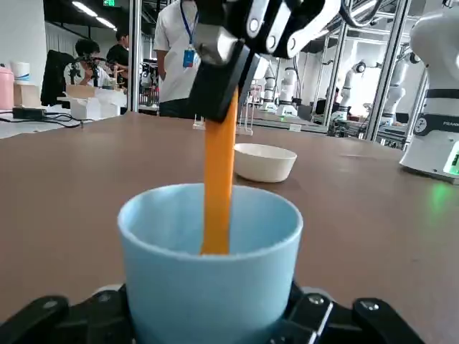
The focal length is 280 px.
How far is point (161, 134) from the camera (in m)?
0.832
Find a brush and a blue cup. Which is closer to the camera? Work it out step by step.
Brush: at (219, 183), depth ≈ 12.3 cm
Blue cup: at (209, 265), depth ≈ 7.5 cm
Compare the depths: 7.5 < 12.3
Answer: blue cup
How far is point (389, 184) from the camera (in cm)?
55.5
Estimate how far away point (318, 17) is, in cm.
15.0
